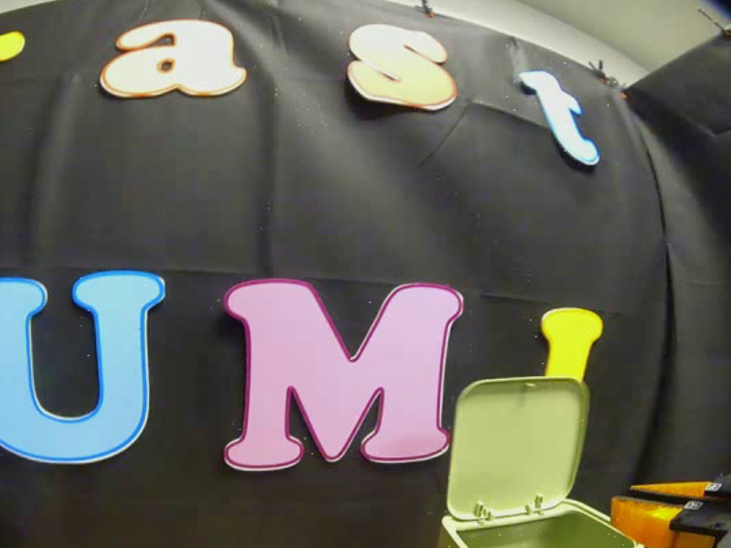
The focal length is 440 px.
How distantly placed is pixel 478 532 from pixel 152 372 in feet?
1.605

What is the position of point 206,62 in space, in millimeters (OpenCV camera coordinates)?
(-220, -416, 616)

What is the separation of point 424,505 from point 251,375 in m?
0.381

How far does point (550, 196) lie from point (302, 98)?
1.514 feet

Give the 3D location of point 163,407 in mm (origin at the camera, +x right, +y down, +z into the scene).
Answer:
(-264, 197, 497)

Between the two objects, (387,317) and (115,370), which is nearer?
(115,370)

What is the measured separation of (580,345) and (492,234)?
278mm

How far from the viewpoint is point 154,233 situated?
0.531m

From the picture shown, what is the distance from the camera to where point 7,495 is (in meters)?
0.403

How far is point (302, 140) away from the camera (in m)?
0.627

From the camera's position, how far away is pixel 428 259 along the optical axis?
25.56 inches

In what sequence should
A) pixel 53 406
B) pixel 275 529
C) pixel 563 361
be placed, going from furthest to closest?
pixel 563 361 > pixel 275 529 > pixel 53 406

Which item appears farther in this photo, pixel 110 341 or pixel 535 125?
pixel 535 125

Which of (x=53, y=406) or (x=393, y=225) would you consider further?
(x=393, y=225)

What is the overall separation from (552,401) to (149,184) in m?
0.621

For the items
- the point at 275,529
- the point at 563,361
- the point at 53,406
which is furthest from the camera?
the point at 563,361

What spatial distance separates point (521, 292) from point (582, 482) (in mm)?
457

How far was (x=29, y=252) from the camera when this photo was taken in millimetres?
468

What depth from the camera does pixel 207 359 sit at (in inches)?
20.66

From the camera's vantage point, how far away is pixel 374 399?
1.959ft

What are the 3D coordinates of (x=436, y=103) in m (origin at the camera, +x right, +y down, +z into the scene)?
(0.147, -0.347, 0.720)

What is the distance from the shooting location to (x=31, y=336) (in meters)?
0.448

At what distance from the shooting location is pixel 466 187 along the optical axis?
0.698 m
